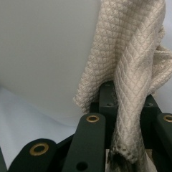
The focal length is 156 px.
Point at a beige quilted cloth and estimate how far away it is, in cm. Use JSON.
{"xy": [133, 72], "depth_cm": 8.2}
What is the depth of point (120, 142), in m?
0.074
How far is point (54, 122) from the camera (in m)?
0.148
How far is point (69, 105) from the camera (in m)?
0.121
